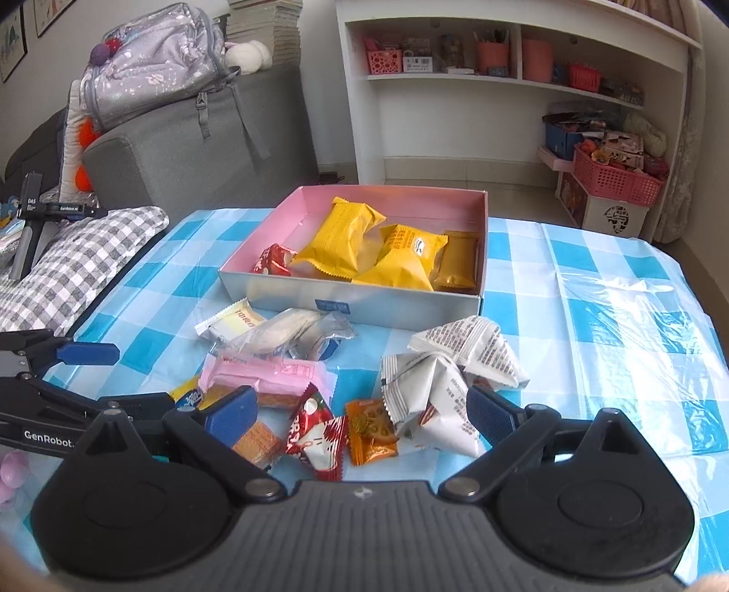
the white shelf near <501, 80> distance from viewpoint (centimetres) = 79
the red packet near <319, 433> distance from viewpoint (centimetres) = 19
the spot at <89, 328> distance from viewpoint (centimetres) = 34
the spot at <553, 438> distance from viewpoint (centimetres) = 8
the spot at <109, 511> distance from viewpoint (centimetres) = 4
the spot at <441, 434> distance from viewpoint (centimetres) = 17
